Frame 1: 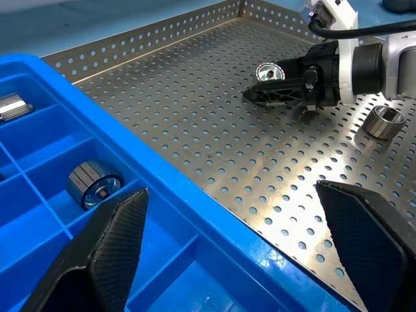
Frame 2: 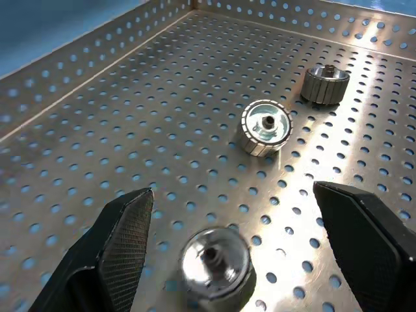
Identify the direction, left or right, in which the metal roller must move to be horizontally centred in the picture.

left

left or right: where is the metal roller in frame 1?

right

